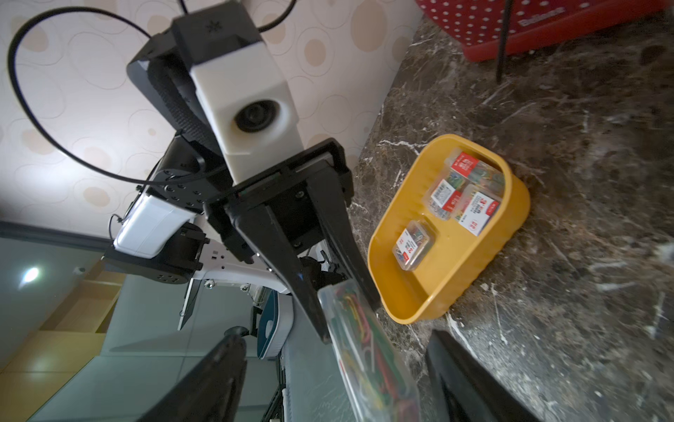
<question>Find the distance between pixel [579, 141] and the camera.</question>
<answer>0.249 metres</answer>
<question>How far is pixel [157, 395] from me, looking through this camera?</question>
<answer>2.023 metres</answer>
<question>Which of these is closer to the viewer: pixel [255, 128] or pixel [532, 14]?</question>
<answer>pixel [255, 128]</answer>
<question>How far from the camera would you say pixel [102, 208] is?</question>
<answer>0.676 metres</answer>
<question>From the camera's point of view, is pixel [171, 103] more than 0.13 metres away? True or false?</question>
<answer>true</answer>
